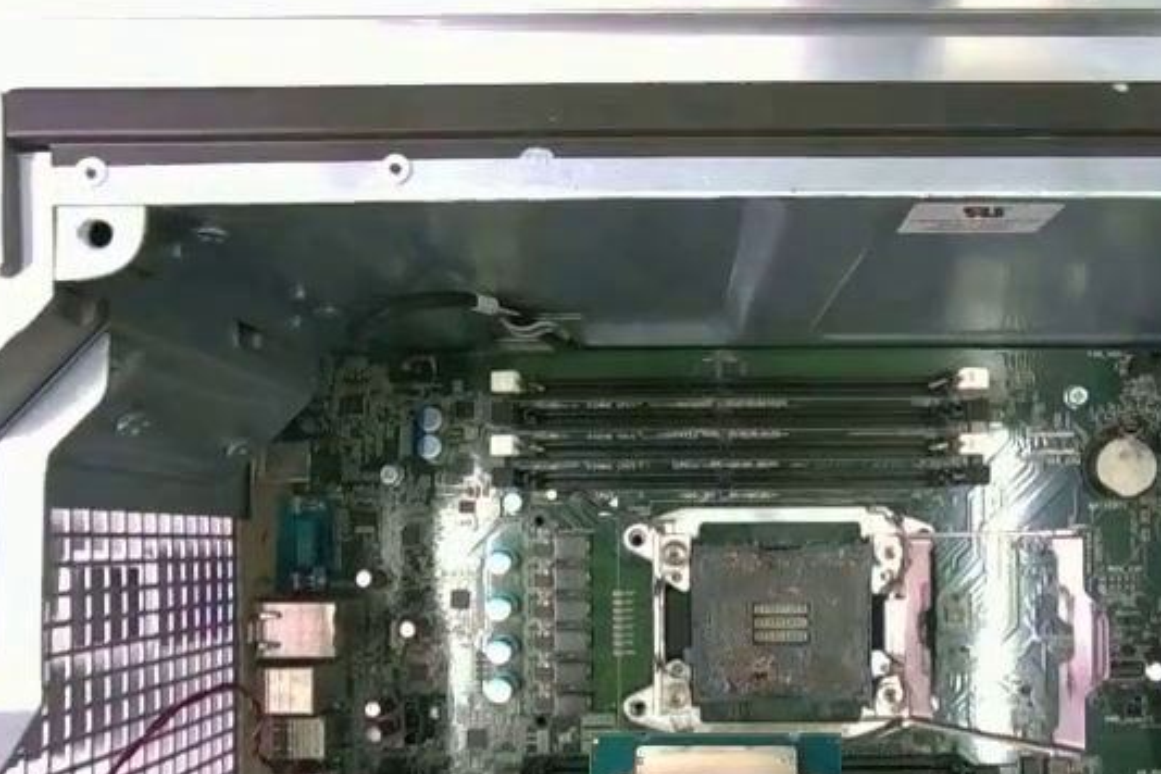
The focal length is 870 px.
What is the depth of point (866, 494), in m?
0.287
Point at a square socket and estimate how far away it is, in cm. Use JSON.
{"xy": [777, 625], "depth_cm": 28.4}
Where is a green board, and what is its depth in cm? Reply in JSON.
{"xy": [407, 638], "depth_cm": 28.7}
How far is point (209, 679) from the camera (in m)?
0.237
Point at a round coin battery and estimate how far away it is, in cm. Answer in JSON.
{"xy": [1120, 466], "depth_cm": 28.1}
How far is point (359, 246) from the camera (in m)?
0.197
